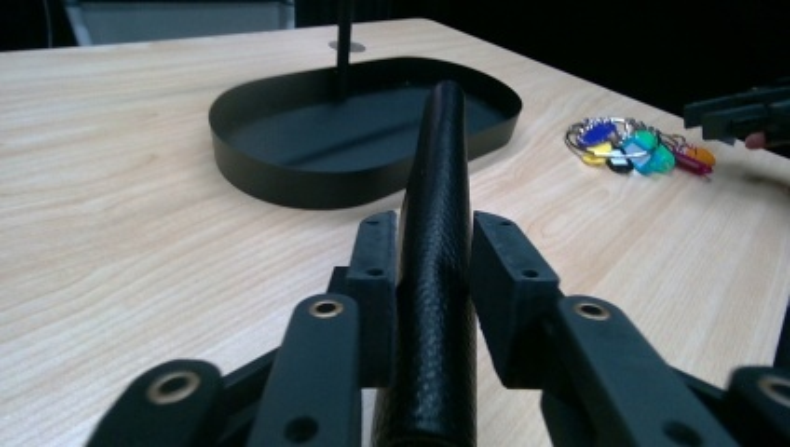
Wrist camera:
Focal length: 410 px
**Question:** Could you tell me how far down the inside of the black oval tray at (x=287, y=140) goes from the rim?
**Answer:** 29 mm

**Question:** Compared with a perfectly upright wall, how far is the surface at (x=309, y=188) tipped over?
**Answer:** 1°

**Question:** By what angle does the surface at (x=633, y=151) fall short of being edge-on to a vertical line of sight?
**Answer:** 61°

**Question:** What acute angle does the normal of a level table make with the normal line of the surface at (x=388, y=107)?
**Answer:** 1°

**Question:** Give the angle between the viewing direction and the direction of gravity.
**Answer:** 51°

